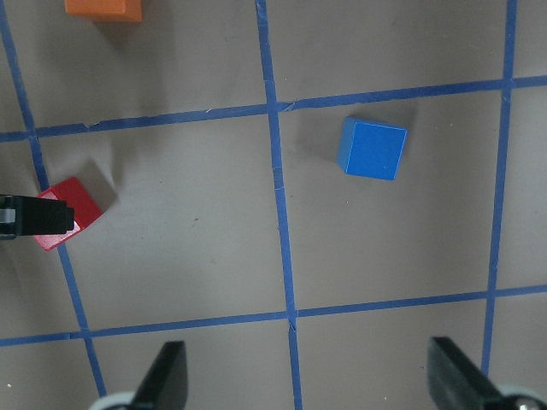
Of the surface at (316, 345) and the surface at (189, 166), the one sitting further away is the surface at (316, 345).
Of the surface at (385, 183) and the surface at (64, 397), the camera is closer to the surface at (385, 183).
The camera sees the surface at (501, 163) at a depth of 419 millimetres.
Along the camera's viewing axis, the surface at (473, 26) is 379 millimetres out.
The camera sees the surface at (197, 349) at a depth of 480 millimetres.
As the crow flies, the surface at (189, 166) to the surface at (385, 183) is 207 millimetres.
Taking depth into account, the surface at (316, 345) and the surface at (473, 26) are 383 millimetres apart.
